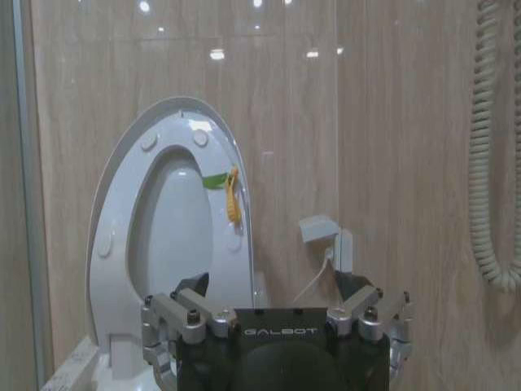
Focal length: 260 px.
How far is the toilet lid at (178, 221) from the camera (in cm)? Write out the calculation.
Real size: about 37.4 cm
Edge pixels: (90, 225), (249, 219)
Size in pixels = sqrt((249 - 90)^2 + (225 - 219)^2) = 159 px
Depth = focal length * real size / size in pixels = 260 * 37.4 / 159 = 61.2 cm
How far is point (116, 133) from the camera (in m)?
0.94
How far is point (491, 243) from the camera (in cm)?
28.4
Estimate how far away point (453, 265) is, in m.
0.38
